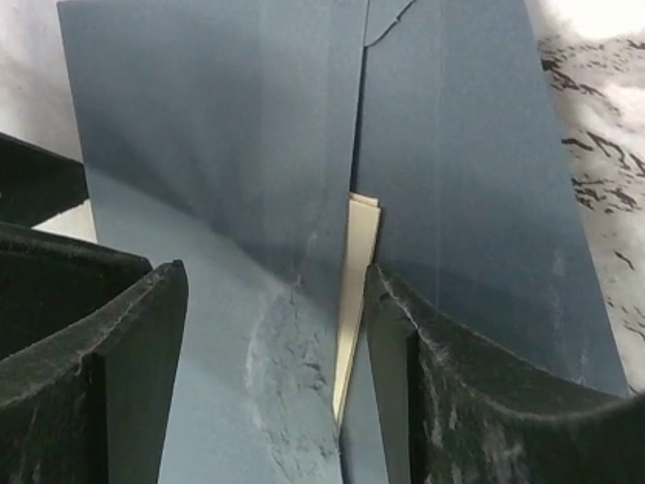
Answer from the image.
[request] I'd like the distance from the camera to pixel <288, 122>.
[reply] 15 cm
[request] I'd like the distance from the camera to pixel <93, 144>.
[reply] 18 cm
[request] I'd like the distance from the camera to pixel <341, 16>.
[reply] 13 cm
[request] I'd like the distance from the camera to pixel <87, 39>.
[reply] 17 cm
